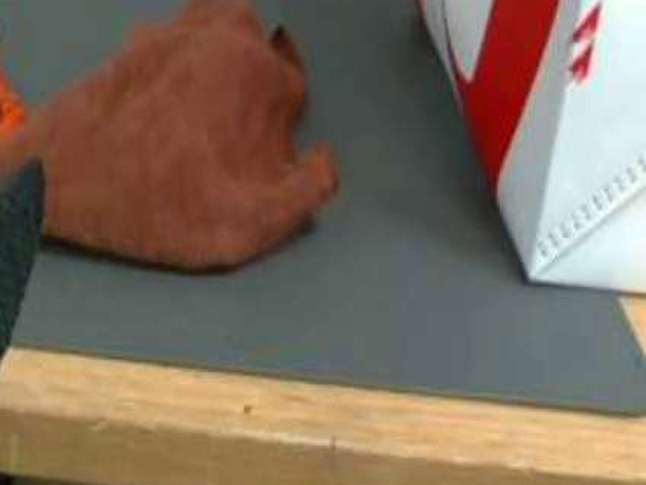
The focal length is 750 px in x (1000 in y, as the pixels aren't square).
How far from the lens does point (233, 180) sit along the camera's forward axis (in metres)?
0.300

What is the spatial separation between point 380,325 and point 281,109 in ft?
0.377

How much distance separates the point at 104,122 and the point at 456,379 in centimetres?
16.5

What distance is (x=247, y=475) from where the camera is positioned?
243 millimetres

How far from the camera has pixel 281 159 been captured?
336 millimetres

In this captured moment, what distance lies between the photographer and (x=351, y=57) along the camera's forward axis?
47.3cm

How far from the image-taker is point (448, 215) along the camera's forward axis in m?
0.343

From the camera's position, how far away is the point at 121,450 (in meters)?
0.240

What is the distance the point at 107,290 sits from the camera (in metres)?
0.279

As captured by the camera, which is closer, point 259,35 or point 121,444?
point 121,444

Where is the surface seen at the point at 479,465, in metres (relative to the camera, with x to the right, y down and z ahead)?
(0.049, 0.052, 0.243)

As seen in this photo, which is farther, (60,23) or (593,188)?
(60,23)

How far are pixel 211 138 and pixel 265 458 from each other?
109 millimetres

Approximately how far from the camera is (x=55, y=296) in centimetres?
27.3

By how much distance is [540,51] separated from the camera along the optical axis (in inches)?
11.89

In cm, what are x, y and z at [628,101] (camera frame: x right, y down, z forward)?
(11.5, -4.0, 28.7)

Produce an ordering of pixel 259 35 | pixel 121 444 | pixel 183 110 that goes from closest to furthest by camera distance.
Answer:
pixel 121 444 < pixel 183 110 < pixel 259 35

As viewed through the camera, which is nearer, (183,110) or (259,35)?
(183,110)

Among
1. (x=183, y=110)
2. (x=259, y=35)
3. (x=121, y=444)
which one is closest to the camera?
(x=121, y=444)

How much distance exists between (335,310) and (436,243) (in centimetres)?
6.3

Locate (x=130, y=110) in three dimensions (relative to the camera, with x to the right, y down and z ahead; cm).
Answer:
(-8.3, -4.2, 31.3)

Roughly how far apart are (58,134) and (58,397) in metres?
0.094
